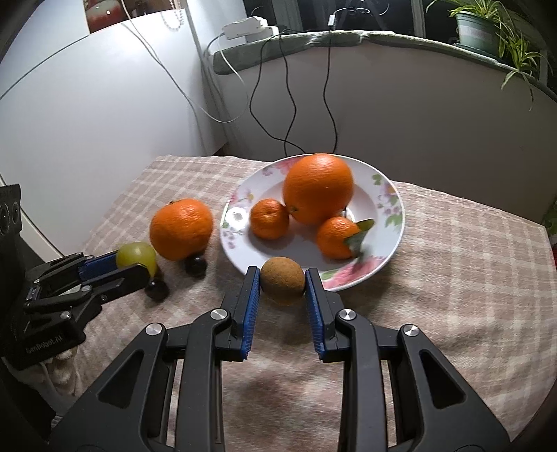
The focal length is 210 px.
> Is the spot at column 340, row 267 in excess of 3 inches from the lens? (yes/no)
Yes.
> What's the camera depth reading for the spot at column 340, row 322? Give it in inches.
3.0 inches.
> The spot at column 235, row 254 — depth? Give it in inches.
7.2 inches.
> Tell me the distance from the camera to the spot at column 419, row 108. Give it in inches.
14.4 inches.
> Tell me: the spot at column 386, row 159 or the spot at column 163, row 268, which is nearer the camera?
The spot at column 163, row 268.
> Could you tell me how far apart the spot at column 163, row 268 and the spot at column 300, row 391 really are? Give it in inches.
7.8 inches.
